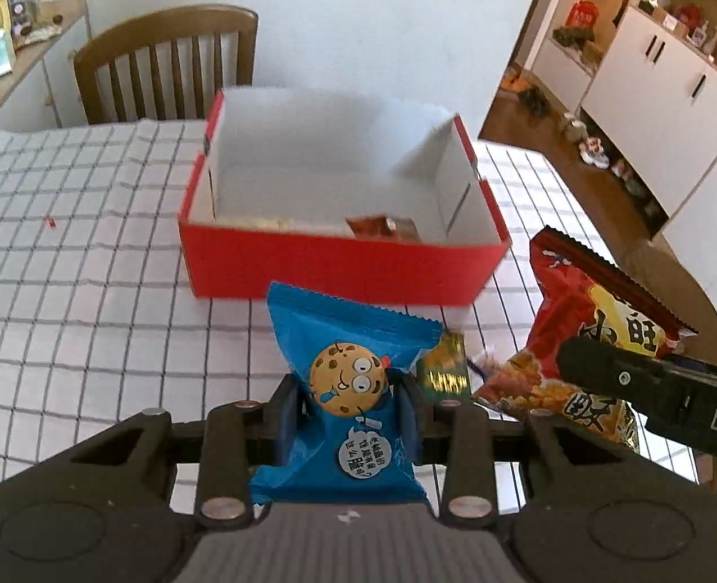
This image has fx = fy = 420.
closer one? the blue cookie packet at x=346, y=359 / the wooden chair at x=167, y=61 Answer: blue cookie packet
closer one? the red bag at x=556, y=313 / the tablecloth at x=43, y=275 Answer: red bag
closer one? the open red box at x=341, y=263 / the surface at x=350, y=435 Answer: surface at x=350, y=435
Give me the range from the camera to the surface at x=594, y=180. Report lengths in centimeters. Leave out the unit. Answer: 212.1
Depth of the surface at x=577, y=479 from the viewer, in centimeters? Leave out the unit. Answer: 6.3
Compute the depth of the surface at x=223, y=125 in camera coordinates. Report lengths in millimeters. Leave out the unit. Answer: 435
